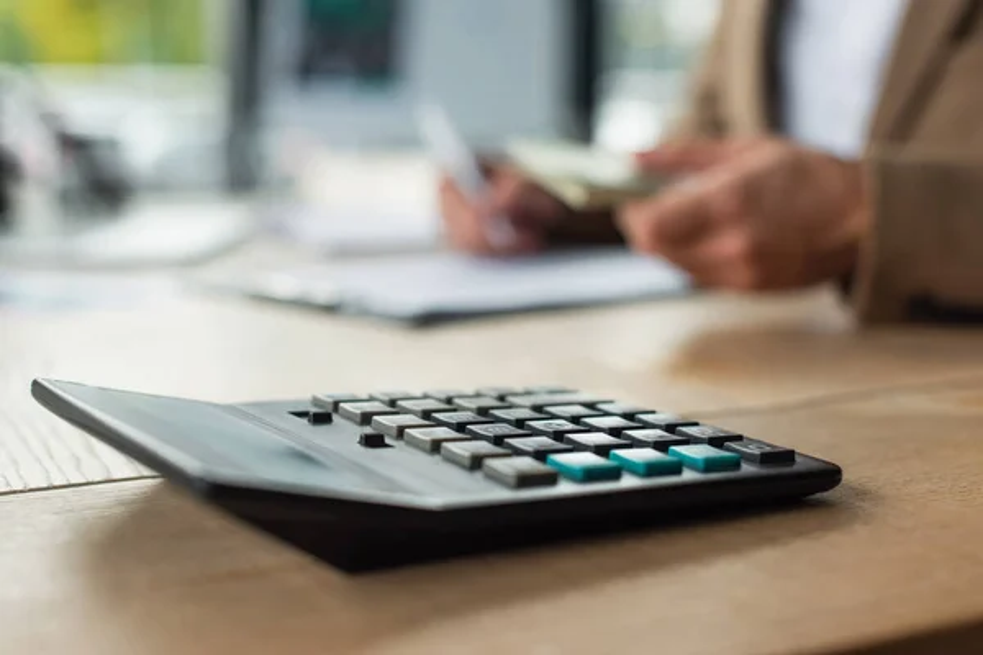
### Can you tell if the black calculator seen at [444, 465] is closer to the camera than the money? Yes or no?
yes

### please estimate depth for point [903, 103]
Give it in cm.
The depth is 97.4 cm.

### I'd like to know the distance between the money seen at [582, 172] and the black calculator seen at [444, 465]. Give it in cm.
Roughly 39.0 cm in a straight line.

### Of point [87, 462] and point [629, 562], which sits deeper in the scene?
Point [87, 462] is further.

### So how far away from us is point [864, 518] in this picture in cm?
The camera is 52.7 cm from point [864, 518].

